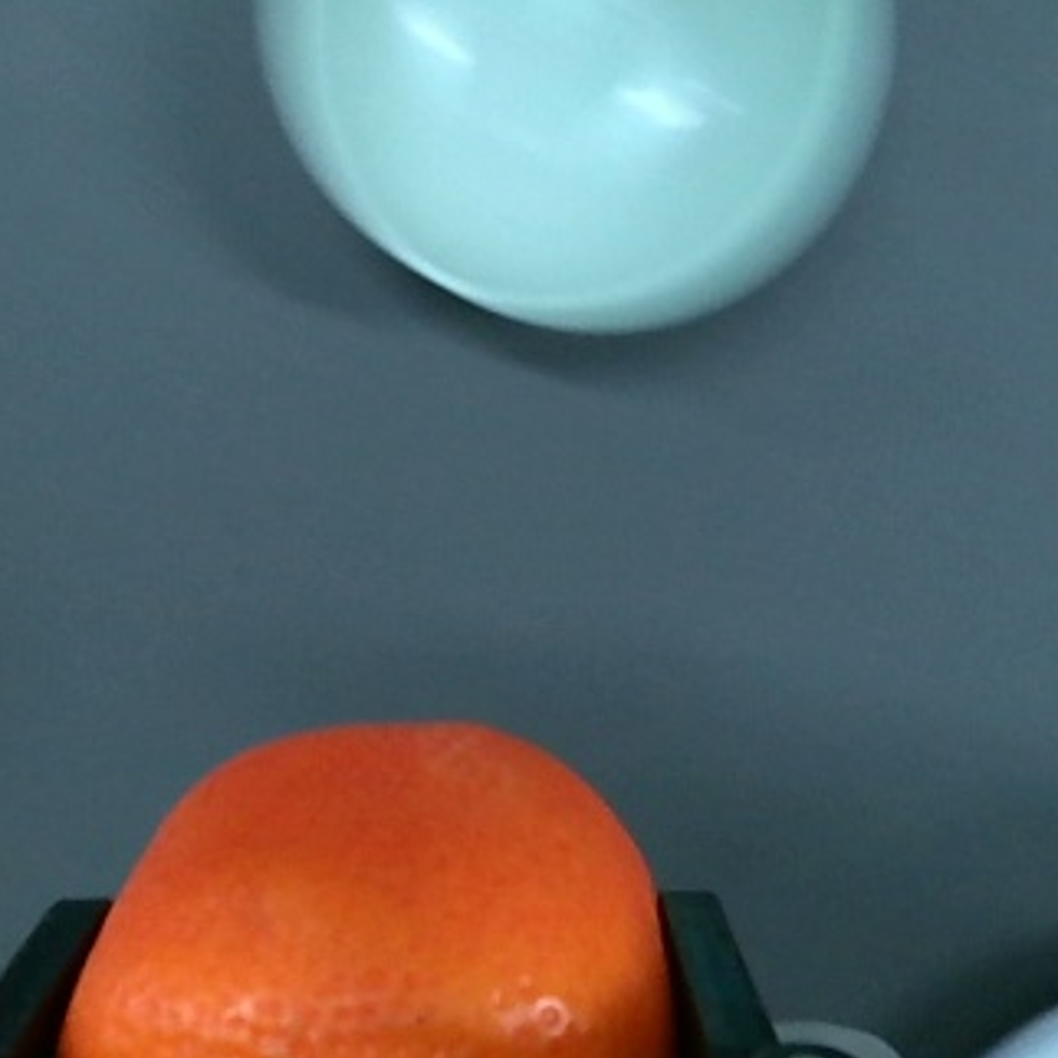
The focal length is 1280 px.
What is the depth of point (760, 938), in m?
0.40
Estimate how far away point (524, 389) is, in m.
0.36
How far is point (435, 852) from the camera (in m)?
0.13
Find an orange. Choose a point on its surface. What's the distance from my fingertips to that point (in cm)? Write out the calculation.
Where the fingertips would meet: at (390, 1004), depth: about 16.4 cm
Orange: at (369, 987), depth: about 11.7 cm
Ahead = object depth - fingertip depth = 11.7 - 16.4 = -4.7 cm
Right of the fingertips: about 0.1 cm
Down from the fingertips: about -2.0 cm
Distance = sqrt(ahead^2 + right^2 + down^2) = sqrt((-4.7)^2 + 0.1^2 + (-2.0)^2) = 5.1 cm
